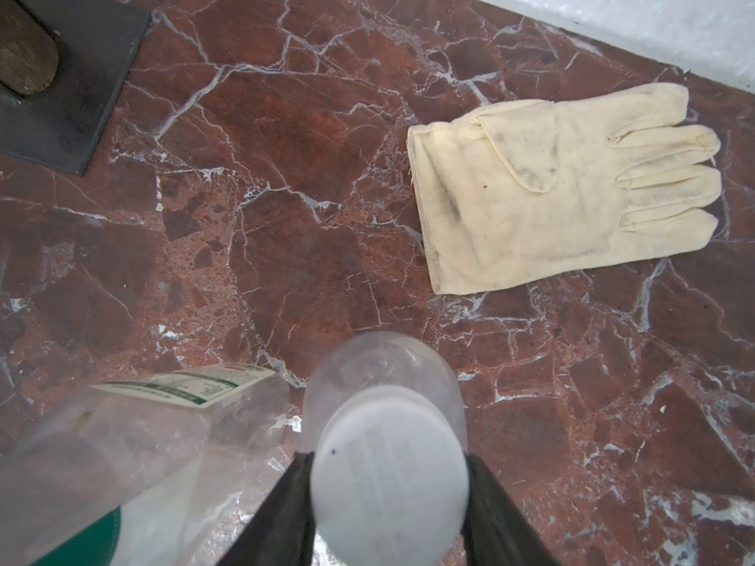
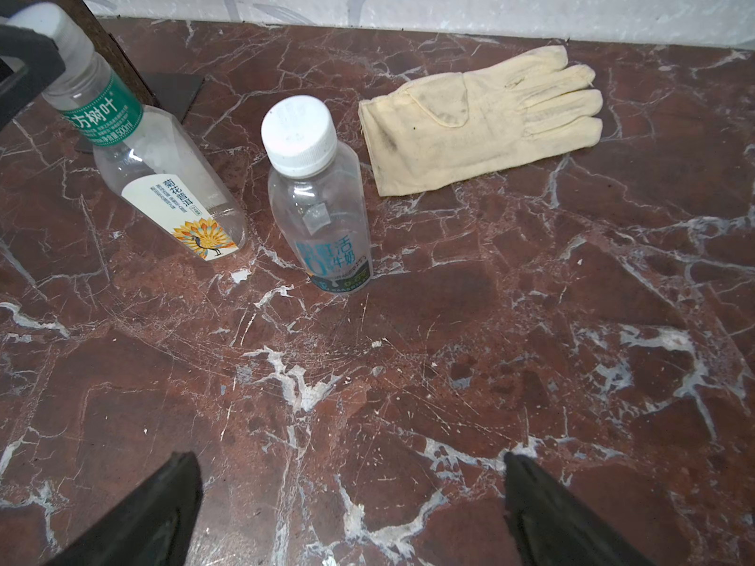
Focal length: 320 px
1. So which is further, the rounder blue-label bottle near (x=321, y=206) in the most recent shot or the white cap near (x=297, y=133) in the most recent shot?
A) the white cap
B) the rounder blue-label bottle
B)
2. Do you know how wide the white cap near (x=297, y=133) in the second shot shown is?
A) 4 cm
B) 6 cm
A)
